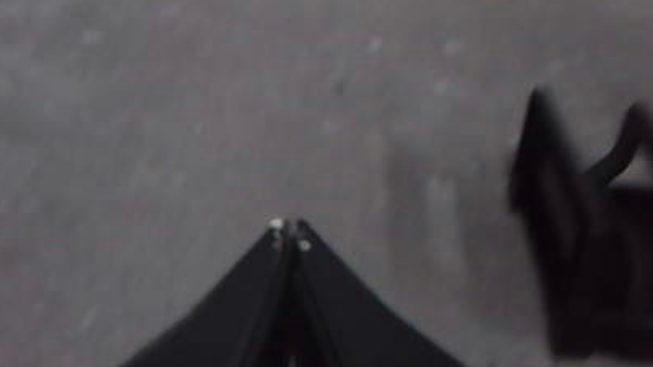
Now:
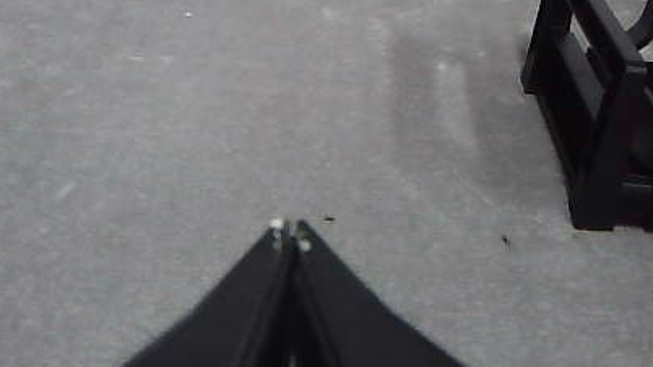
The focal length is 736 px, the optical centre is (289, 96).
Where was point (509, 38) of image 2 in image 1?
[496, 150]
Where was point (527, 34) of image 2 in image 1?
[513, 148]
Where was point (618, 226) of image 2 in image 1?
[593, 356]
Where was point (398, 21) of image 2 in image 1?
[394, 134]
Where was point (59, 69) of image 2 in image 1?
[81, 189]
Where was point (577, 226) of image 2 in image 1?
[557, 355]
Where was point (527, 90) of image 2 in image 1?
[512, 208]
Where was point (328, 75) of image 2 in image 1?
[329, 193]
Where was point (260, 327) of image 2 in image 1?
on the gripper
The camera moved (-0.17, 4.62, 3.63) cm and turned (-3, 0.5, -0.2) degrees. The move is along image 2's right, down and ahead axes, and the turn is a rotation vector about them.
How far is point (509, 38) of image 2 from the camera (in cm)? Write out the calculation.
In image 1: (496, 150)
Lens distortion: small
Corrected for the turn = (496, 150) rotated by (3, -0.5, 0.2) degrees = (488, 112)
Shift in y = 112 - 38 = 74 px
Pixels from centre = 112 - 96 = 16 px
Depth = (focal length * move down - pixels from centre * move ahead) / shift = (736 * 4.62 - 16 * 3.63) / 74 = (3400.32 - 58.08) / 74 = 3342.24 / 74 = 45.2 cm
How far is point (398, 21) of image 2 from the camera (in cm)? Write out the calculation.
In image 1: (394, 134)
Lens distortion: small
Corrected for the turn = (394, 134) rotated by (3, -0.5, 0.2) degrees = (387, 96)
Shift in y = 96 - 21 = 75 px
Pixels from centre = 96 - 96 = 0 px
Depth = (focal length * move down - pixels from centre * move ahead) / shift = (736 * 4.62 - 0 * 3.63) / 75 = (3400.32 - 0) / 75 = 3400.32 / 75 = 45.3 cm
